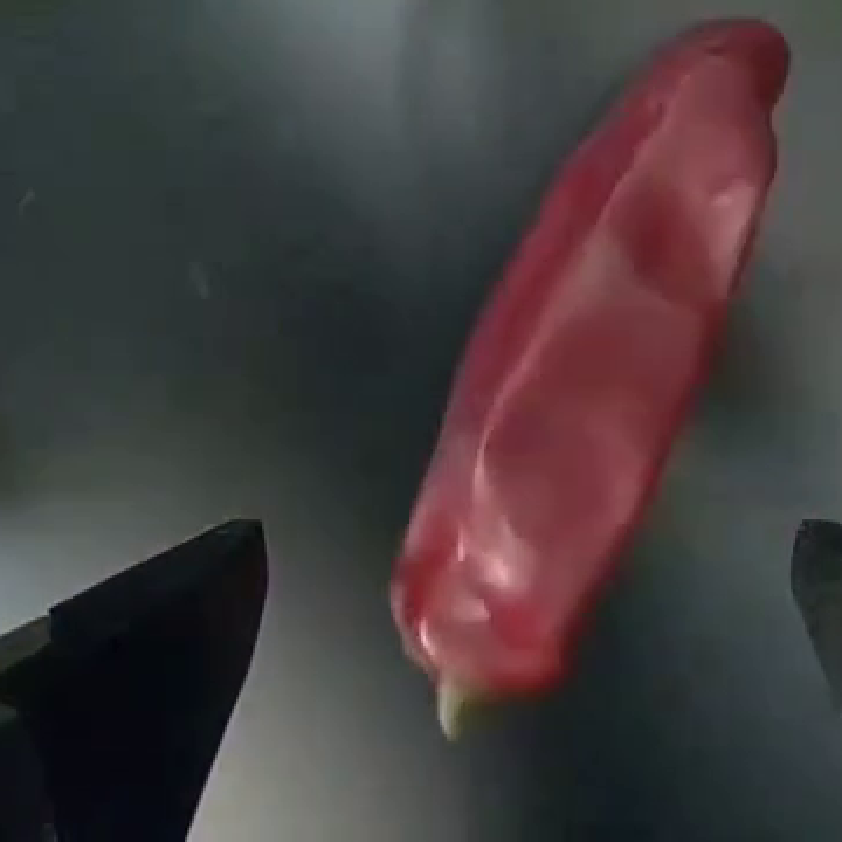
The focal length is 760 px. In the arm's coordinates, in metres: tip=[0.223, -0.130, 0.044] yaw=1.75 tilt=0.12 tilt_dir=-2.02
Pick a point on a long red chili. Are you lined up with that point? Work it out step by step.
Long red chili: at (583, 373)
Where the gripper would land: (542, 522)
Offset right in the image ≈ 0.006 m
Offset up in the image ≈ 0.024 m
Image right, in the arm's axes = (cos(yaw), sin(yaw)) = (cos(1.75), sin(1.75)) = (-0.178, 0.984)
Image up, in the arm's axes = (-sin(yaw), cos(yaw)) = (-0.984, -0.178)
Move = offset right × image right + offset up × image up = 0.006 × (-0.178, 0.984) + 0.024 × (-0.984, -0.178) = (-0.025, 0.002) m
New position = tip + move = (0.223, -0.130) + (-0.025, 0.002) = (0.198, -0.128) m
Length of the move = √((-0.025)² + 0.002²) = 0.025 m
Lined up (within 0.02 m)? 0.025 ≥ 0.02, so no
